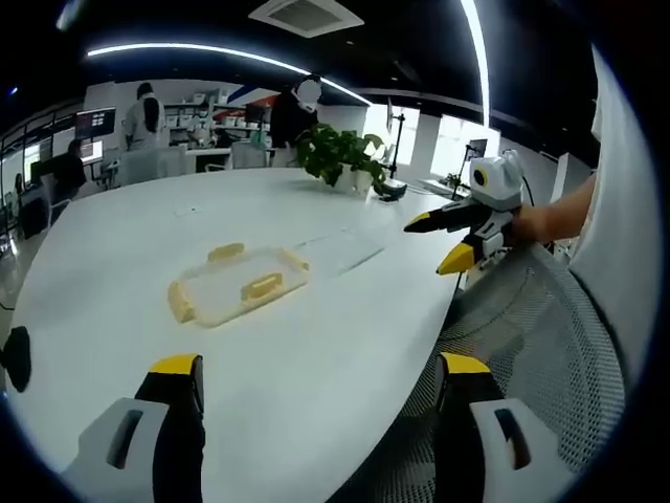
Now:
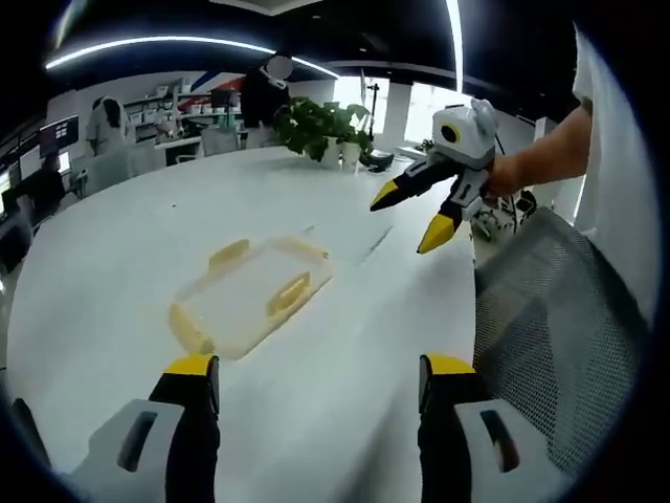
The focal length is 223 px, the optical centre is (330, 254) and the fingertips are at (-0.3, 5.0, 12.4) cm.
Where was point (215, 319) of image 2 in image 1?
[202, 297]
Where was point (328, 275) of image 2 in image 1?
[303, 280]
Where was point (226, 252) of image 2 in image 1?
[223, 250]
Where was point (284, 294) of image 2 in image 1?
[256, 286]
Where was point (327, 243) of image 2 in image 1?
[312, 257]
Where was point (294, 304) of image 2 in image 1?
[266, 296]
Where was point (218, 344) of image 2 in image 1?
[198, 314]
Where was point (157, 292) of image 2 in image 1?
[163, 272]
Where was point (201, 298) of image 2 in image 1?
[195, 281]
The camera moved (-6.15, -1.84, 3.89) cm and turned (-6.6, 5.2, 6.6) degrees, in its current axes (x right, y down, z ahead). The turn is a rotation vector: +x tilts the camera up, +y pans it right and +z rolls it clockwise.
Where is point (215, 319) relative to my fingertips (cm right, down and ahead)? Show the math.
Match in image 1: (202, 297)
Lens distortion: too large to triangulate
Depth ≈ 19.4 cm
Right of the camera ≈ -11.5 cm
Down from the camera ≈ 6.6 cm
Offset = (right, down, depth) − fingertips = (-11.5, 6.6, 19.4) − (-0.3, 5.0, 12.4) = (-11.2, 1.6, 7.0) cm
Would the fingertips close on that exact spot? no
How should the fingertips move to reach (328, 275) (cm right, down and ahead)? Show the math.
Match in image 1: (303, 280)
Lens distortion: small
With the camera's turn undone = (303, 280) rotated by (6.6, -5.2, -6.6) degrees = (284, 259)
Shift in x = 284 − 328 = -44 px
Pixels from centre = 284 − 330 = -46 px
Depth = (focal length × move right − pixels from centre × move ahead) / shift = (223 × (-6.15) − (-46) × 3.89) / (-44) = (-1371.45 − (-178.94)) / (-44) = -1192.51 / (-44) = 27.1 cm
Right of the camera = (x − centre x) × depth / focal length = (328 − 330) × 27.1 / 223 = -0.2 cm
Down from the camera = (y − centre y) × depth / focal length = (275 − 254) × 27.1 / 223 = 2.6 cm
Offset = (right, down, depth) − fingertips = (-0.2, 2.6, 27.1) − (-0.3, 5.0, 12.4) = (0.1, -2.4, 14.7) cm
Would the fingertips close on that exact spot? no
